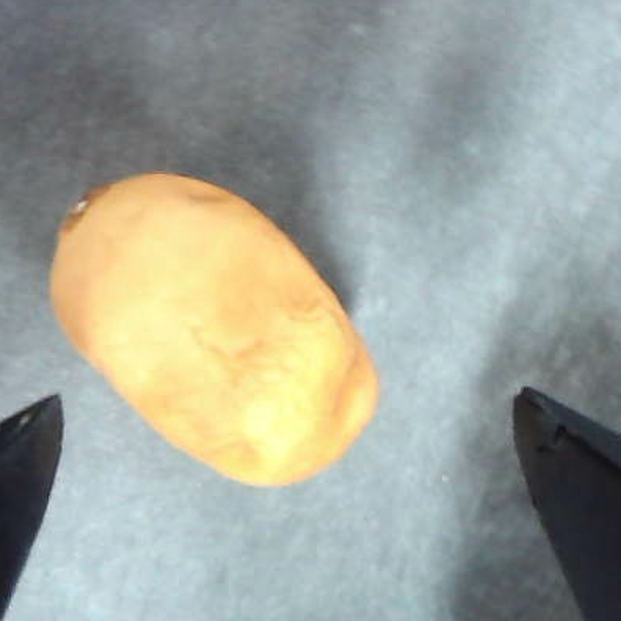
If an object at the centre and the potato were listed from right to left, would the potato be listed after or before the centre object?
After
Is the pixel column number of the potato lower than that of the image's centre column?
Yes
